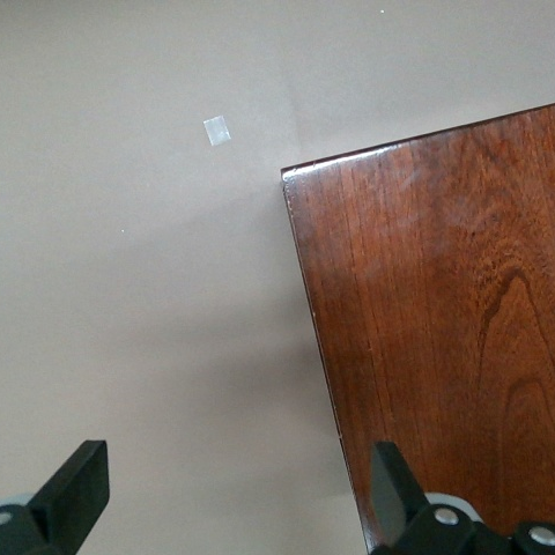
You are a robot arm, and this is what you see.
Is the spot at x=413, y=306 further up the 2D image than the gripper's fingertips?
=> yes
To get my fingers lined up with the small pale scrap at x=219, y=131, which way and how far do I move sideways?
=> left 48 mm
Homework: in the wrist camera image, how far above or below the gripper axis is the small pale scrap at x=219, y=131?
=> up 208 mm
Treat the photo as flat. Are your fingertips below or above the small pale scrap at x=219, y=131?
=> below
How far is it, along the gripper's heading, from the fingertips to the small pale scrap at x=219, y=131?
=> 382 mm
